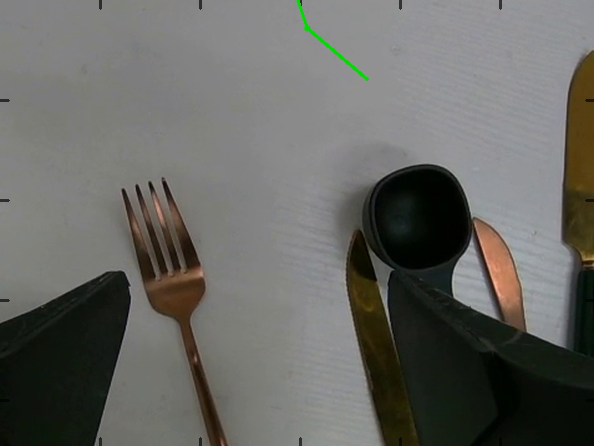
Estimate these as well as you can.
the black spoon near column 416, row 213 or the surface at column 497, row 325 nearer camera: the surface at column 497, row 325
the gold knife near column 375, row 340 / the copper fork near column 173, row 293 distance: 9.5 centimetres
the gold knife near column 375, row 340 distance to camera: 22.7 centimetres
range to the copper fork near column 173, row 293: 21.6 centimetres
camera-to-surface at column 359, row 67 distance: 24.9 centimetres
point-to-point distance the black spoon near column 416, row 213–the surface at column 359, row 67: 8.1 centimetres
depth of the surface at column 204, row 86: 23.7 centimetres
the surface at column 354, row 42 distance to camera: 25.1 centimetres
